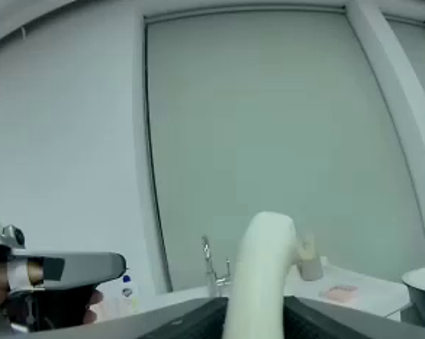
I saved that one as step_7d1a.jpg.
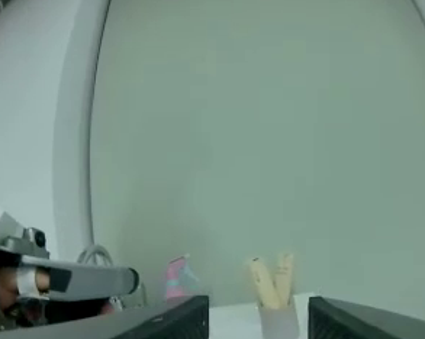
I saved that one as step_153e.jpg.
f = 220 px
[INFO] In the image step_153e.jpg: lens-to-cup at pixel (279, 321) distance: 16 inches
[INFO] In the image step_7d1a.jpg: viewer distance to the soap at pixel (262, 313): 3 inches
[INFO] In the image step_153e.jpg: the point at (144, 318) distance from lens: 3 inches
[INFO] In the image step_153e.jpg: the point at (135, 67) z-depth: 36 inches
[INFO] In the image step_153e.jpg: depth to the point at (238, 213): 28 inches
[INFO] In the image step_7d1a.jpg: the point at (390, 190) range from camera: 42 inches
